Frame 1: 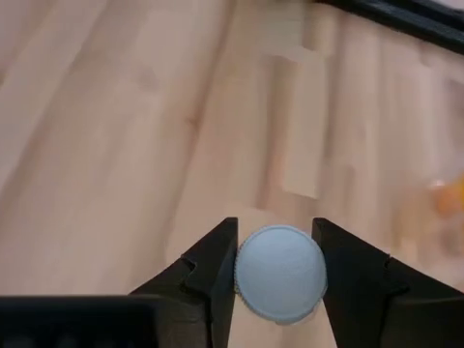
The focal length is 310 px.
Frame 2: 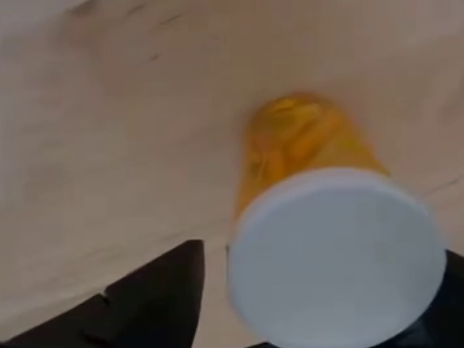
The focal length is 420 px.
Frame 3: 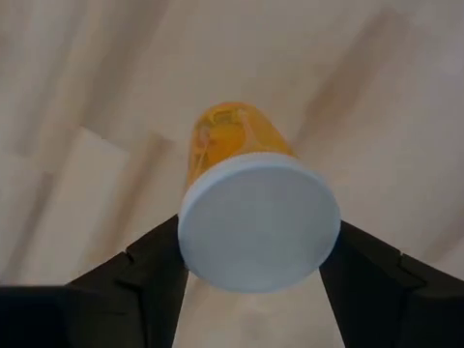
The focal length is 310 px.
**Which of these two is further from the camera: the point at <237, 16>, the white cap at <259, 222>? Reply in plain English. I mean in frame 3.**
The farther one is the point at <237, 16>.

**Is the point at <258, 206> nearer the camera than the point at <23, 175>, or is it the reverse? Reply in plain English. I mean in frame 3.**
the point at <258, 206>

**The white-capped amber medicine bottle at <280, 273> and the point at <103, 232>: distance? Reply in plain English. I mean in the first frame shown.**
Just about 21.8 cm.

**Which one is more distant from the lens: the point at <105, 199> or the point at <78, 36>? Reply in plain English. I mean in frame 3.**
I'd go with the point at <105, 199>.

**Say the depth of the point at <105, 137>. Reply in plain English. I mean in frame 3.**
22.0 cm from the camera.

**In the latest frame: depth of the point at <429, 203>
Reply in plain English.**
I'd say 21.0 cm.

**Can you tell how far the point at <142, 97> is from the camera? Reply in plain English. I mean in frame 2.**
13.7 cm.

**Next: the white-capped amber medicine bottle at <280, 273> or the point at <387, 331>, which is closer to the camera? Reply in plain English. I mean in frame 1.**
The point at <387, 331>, I think.

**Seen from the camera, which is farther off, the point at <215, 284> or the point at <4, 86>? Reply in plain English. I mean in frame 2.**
The point at <215, 284> is the farther one.

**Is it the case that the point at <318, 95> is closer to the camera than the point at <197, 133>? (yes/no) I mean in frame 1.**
No.

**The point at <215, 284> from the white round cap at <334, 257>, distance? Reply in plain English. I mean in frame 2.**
Close to 9.9 cm.

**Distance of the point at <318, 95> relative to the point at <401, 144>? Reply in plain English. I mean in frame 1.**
About 12.0 cm, straight-line.

